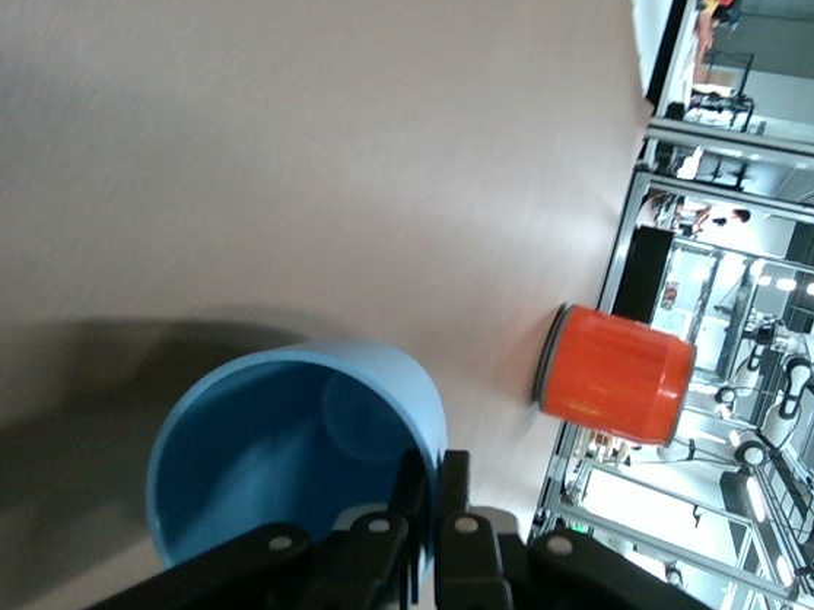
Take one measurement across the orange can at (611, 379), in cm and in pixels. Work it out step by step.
Physical size ≈ 16.9 cm
Endpoints: (597, 427), (630, 320)
Size in the image = √((630 − 597)² + (427 − 320)²) = 112 px
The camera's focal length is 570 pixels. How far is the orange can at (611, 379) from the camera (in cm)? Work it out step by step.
Distance from the camera = focal length × physical size ÷ size in the image = 570 × 16.9 ÷ 112 = 86.0 cm
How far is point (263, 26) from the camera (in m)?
0.17
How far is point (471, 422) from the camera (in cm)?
55.6
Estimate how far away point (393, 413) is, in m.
0.23
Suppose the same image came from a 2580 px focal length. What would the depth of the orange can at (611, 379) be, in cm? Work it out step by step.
Distance from the camera = focal length × physical size ÷ size in the image = 2580 × 16.9 ÷ 112 = 389.3 cm
